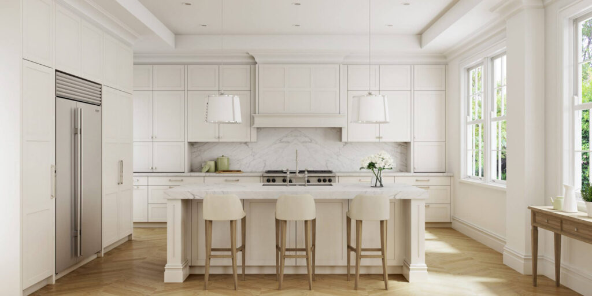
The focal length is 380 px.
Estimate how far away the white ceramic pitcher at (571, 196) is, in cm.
322.9
